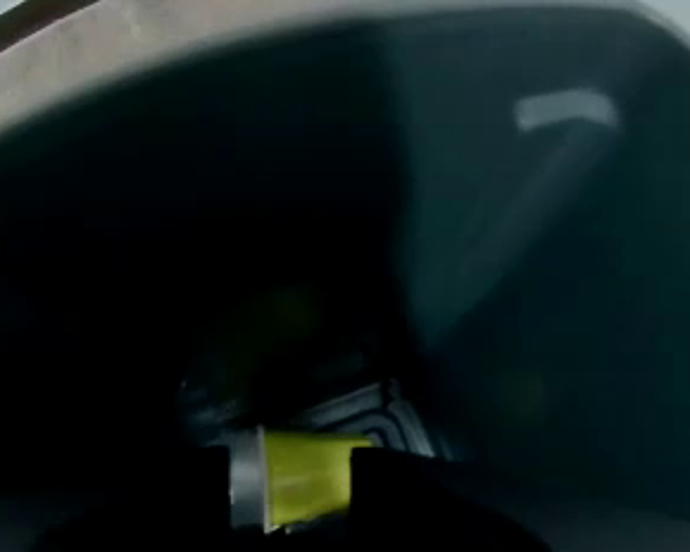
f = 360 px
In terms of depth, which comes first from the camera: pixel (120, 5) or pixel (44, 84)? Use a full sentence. Of pixel (120, 5) and pixel (44, 84), nearest the camera position is pixel (44, 84).
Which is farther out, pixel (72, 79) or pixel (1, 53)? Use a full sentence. Between pixel (72, 79) and pixel (1, 53), the object deeper in the scene is pixel (1, 53).
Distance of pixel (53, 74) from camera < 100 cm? yes
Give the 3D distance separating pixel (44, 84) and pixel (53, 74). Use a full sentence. The estimated distance from pixel (53, 74) to pixel (44, 84) is 2.9 cm.
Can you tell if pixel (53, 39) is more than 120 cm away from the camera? no
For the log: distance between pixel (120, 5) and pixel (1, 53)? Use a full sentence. The distance of pixel (120, 5) from pixel (1, 53) is about 34.0 cm.
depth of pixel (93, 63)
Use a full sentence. Pixel (93, 63) has a depth from the camera of 50.0 cm.
